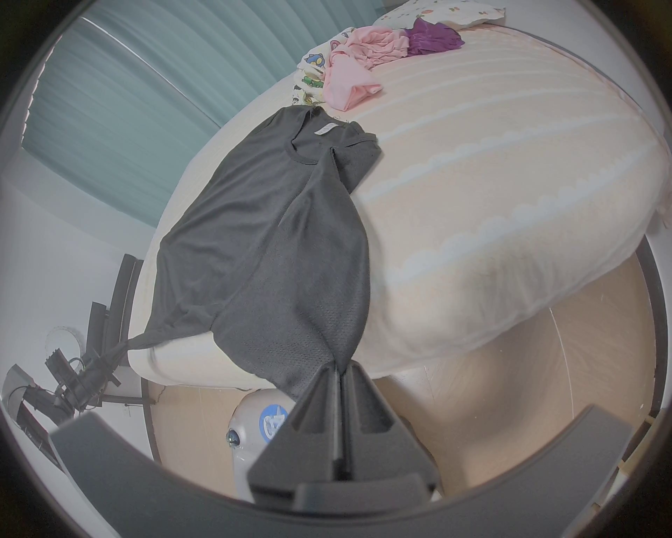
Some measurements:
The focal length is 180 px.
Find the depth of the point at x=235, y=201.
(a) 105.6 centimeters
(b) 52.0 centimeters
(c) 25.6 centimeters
(c) 25.6 centimeters

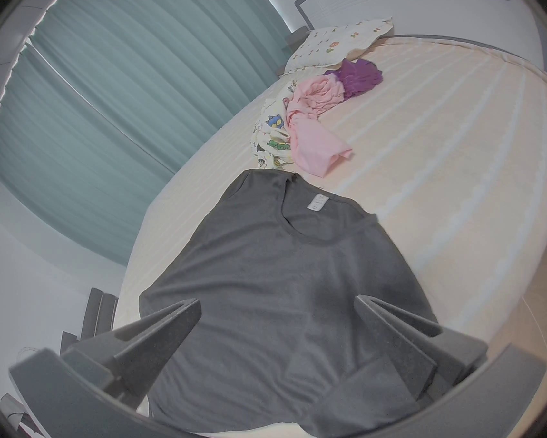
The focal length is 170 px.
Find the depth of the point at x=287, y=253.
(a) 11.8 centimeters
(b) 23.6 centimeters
(b) 23.6 centimeters

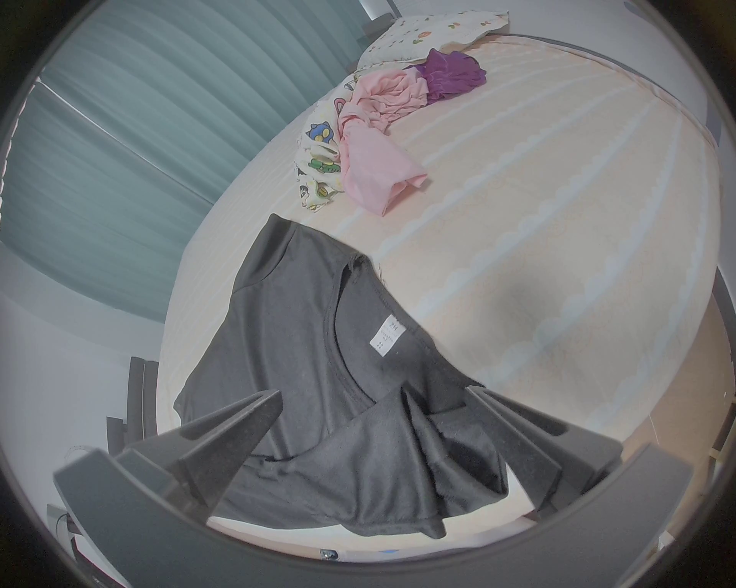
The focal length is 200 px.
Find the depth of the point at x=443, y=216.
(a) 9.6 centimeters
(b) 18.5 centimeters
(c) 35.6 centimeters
(b) 18.5 centimeters

